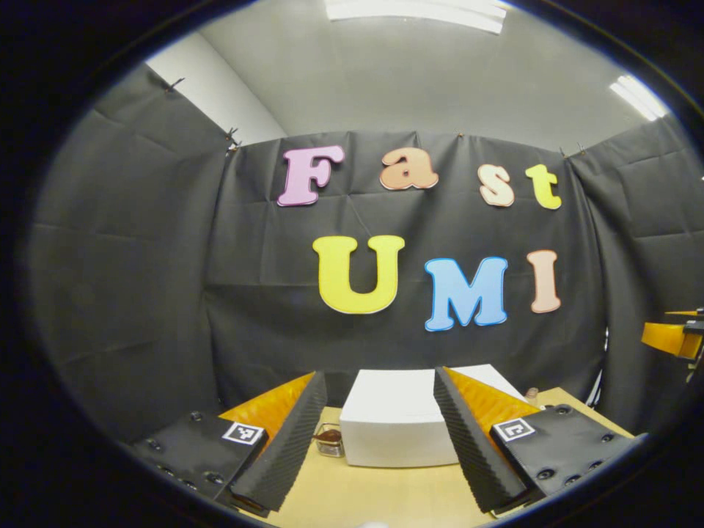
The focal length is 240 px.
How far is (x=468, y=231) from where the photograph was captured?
856 millimetres

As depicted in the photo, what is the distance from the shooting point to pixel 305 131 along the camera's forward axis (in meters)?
2.202

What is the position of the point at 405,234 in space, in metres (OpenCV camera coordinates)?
(0.208, -0.132, 0.885)

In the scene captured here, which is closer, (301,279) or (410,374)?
(410,374)

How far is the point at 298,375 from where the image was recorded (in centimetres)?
79.1

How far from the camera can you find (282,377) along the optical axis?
79.2 cm

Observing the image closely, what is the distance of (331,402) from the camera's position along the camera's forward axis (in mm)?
763

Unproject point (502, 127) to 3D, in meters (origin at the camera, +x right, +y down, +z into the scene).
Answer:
(1.244, -1.363, 1.369)

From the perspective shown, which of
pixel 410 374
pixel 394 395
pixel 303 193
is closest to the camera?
pixel 394 395

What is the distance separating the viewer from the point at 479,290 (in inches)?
31.27

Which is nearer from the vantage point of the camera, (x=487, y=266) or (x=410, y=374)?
(x=410, y=374)

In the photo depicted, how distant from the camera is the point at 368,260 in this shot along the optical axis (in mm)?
876

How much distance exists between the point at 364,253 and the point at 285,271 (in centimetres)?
31.2

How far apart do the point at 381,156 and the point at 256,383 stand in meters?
1.257

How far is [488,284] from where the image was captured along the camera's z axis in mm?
794

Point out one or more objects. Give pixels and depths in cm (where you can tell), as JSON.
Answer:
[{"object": "wooden table", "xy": [377, 494]}, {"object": "white microwave", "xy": [391, 421], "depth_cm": 37.7}]

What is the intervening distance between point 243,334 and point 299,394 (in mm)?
851

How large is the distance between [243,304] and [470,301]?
2.878 ft
